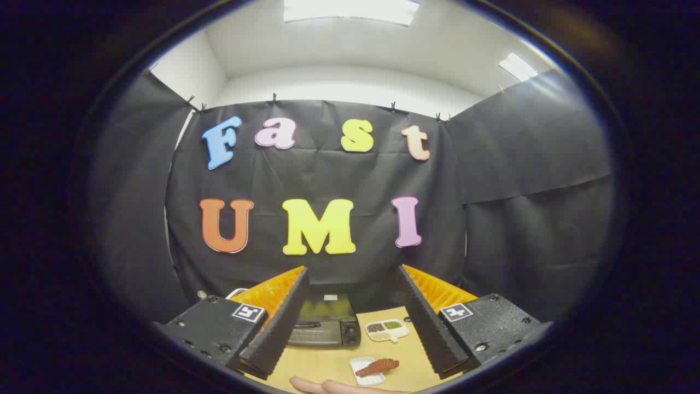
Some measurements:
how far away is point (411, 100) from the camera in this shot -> approximately 1.283 m
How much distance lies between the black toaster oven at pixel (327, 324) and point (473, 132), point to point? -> approximately 1.349 m
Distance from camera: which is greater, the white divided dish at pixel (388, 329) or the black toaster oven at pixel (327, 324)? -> the white divided dish
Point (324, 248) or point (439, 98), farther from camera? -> point (439, 98)
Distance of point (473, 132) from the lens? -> approximately 0.877 m
